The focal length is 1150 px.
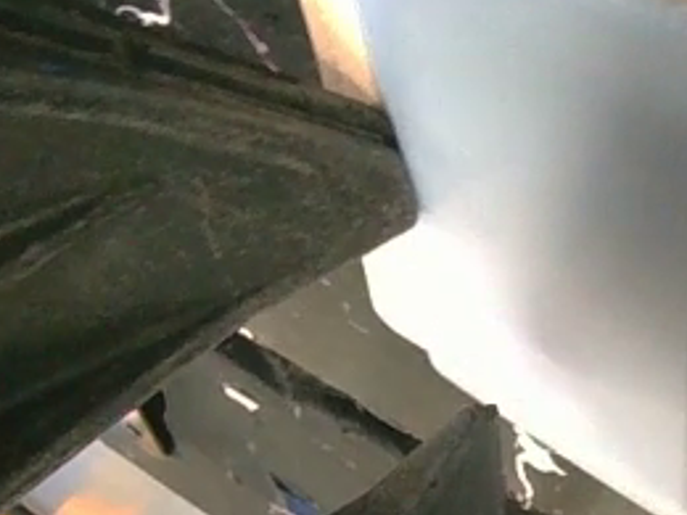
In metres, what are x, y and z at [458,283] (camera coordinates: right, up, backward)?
(0.017, -0.004, -0.164)

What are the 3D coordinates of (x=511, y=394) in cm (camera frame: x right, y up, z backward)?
(2.6, -2.1, -17.5)

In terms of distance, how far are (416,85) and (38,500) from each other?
57.0 cm

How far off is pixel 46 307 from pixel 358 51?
0.152 ft

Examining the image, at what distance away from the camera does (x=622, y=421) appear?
0.512 ft

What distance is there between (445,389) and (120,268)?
0.313 ft

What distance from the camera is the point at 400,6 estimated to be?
0.430 feet

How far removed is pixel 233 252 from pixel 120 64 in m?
0.027

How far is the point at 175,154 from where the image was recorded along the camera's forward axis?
0.449 feet

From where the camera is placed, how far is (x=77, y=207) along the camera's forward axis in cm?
13.6

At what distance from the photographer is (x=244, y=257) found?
149 millimetres

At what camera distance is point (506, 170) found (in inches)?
5.40

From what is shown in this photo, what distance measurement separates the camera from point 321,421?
287 mm

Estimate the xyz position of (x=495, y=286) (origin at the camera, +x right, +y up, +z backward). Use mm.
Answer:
(21, -4, -156)

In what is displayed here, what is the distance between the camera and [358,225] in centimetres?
15.3

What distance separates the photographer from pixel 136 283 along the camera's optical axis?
0.477 ft
